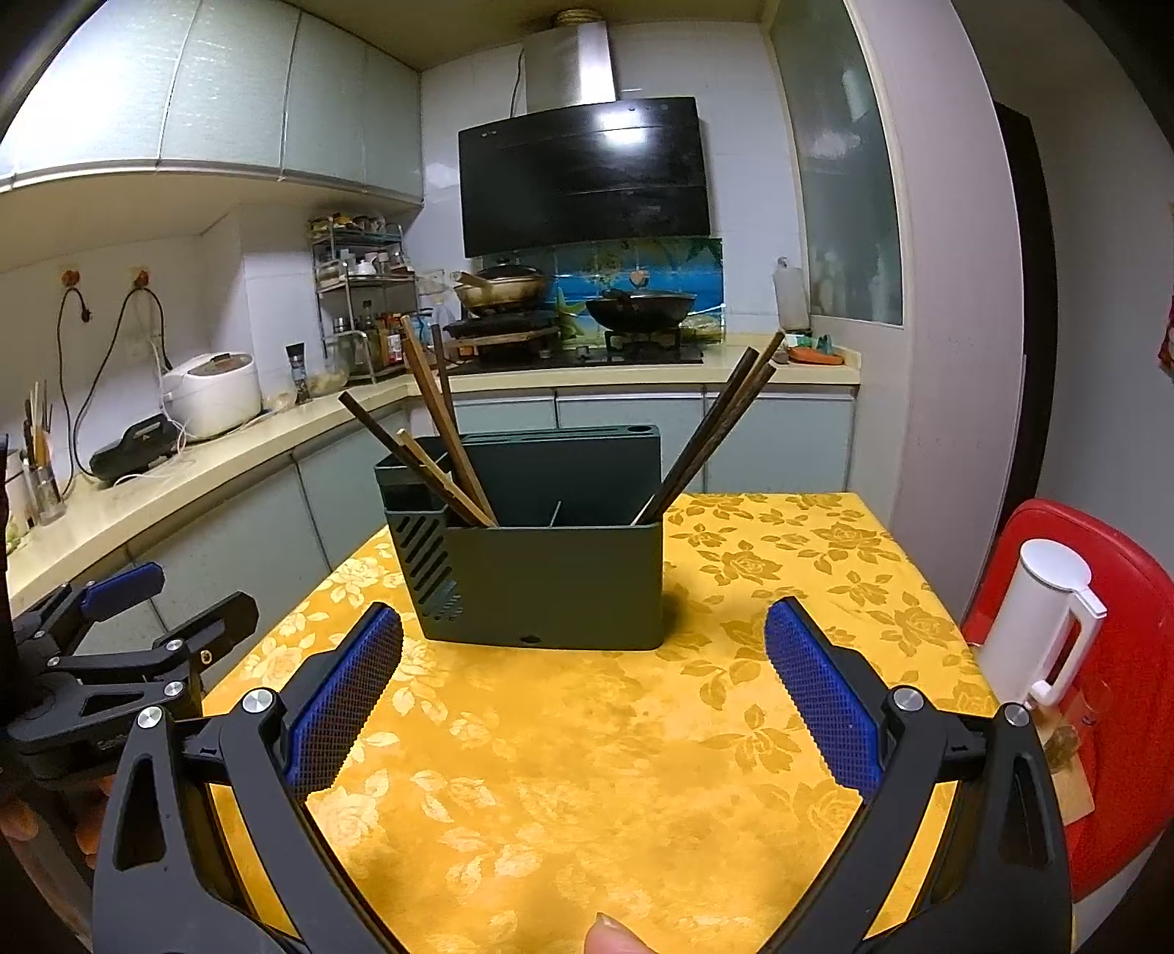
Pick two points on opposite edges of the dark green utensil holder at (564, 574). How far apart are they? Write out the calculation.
Real size ~ 17.5 cm
Edges: (516, 432), (523, 646)
Apparent size = sqrt((523 - 516)**2 + (646 - 432)**2) = 214 px
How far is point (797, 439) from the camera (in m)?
1.019
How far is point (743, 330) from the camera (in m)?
1.461
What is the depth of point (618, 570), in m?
0.318
